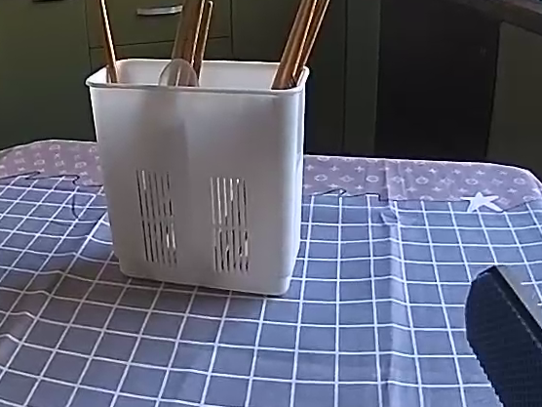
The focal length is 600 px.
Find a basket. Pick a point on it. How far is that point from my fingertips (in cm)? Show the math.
Where the fingertips would meet: at (220, 280), depth ≈ 12.9 cm
Basket: at (202, 168), depth ≈ 39.6 cm
Forward = object depth - fingertip depth = 39.6 - 12.9 = 26.7 cm
Right of the fingertips ≈ -1.0 cm
Down from the fingertips ≈ -0.1 cm
Distance = √(forward² + right² + down²) = √(26.7² + (-1.0)² + (-0.1)²) = 26.7 cm
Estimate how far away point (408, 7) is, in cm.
154.2
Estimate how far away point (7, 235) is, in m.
0.514
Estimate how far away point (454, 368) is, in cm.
33.5
